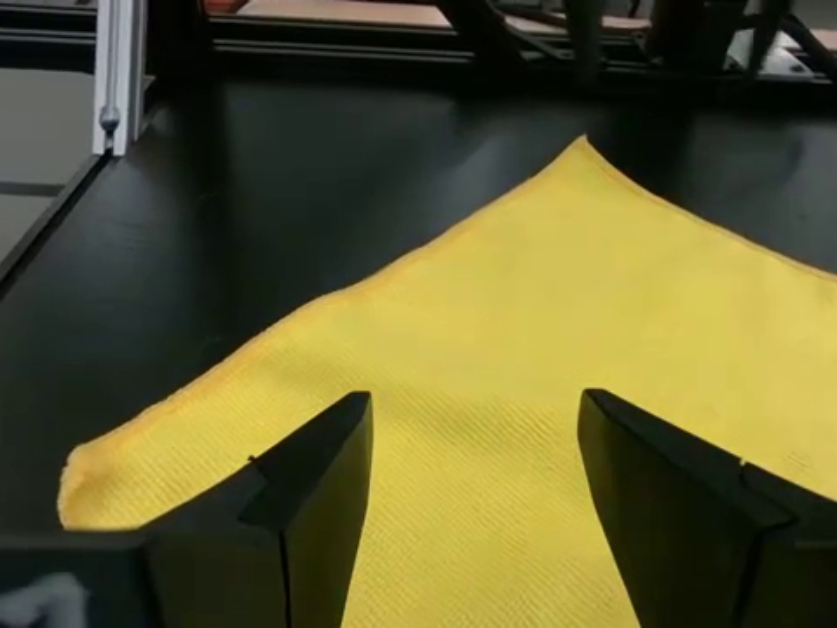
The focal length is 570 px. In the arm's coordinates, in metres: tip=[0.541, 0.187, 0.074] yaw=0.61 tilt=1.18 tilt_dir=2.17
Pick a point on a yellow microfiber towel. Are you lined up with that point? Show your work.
Yellow microfiber towel: at (583, 290)
Going straight down, the gripper lands at: (454, 574)
Error right in the image ≈ 0.061 m
Error up in the image ≈ 0.120 m
Image right, in the arm's axes = (cos(yaw), sin(yaw)) = (cos(0.61), sin(0.61)) = (0.820, 0.573)
Image up, in the arm's axes = (-sin(yaw), cos(yaw)) = (-0.573, 0.820)
Move = error right × image right + error up × image up = 0.061 × (0.820, 0.573) + 0.120 × (-0.573, 0.820) = (-0.019, 0.133) m
Target = tip + move = (0.541, 0.187) + (-0.019, 0.133) = (0.522, 0.320) m
Distance to move = √((-0.019)² + 0.133²) = 0.134 m
Lined up (within 0.02 m)? 0.134 ≥ 0.02, so no
